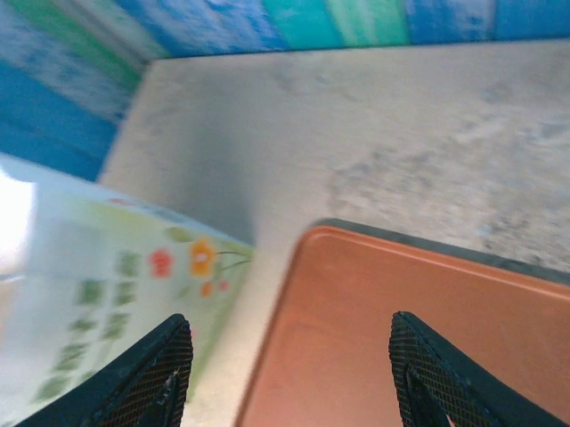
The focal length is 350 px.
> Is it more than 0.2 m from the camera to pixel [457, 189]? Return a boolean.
true
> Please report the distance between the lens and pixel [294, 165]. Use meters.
0.456 m
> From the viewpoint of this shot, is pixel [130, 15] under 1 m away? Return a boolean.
true
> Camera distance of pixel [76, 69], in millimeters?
648 mm
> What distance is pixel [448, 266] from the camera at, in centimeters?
33.0 cm
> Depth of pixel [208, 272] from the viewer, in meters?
0.361 m
